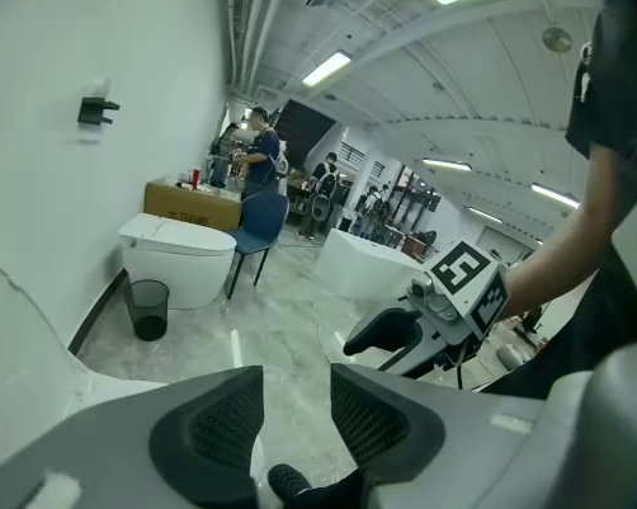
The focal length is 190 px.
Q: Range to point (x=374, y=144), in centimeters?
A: 434.3 cm
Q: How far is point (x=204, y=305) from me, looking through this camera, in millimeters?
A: 1157 mm
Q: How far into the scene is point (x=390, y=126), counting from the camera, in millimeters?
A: 3673 mm
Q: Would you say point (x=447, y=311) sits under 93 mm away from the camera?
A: No
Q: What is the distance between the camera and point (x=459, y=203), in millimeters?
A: 4811 mm
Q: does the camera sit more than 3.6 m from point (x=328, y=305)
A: No
